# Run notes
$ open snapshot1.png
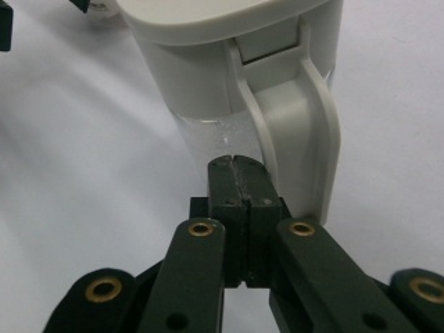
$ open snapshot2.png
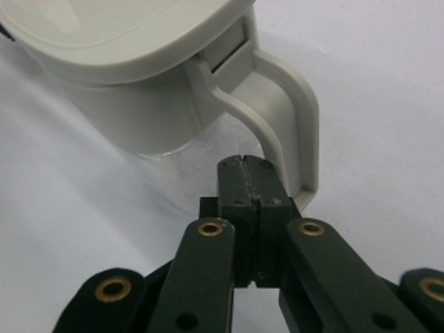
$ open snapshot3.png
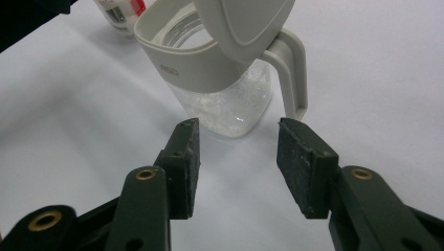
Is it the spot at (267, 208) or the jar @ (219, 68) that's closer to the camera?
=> The jar @ (219, 68).
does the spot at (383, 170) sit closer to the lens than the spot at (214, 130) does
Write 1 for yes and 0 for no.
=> 1
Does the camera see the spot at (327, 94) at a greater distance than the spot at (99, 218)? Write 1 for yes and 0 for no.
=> 1
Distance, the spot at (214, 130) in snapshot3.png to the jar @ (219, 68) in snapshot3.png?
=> Around 8.1 cm.
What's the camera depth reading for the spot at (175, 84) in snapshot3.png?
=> Around 16.0 cm.
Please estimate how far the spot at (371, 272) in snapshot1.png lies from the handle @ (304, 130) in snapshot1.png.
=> Around 8.6 cm.
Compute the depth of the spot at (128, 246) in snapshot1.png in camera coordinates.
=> Around 16.7 cm.
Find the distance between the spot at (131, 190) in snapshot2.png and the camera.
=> Around 18.8 cm.
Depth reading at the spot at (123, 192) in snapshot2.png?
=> Around 18.9 cm.
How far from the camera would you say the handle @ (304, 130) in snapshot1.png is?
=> Around 9.3 cm.
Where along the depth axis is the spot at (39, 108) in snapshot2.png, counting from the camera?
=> Around 24.7 cm.
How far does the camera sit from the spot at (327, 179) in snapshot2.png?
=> Around 16.5 cm.
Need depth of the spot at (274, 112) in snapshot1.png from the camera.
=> Around 9.5 cm.
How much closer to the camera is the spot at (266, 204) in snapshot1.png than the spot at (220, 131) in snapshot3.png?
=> 12.5 cm.
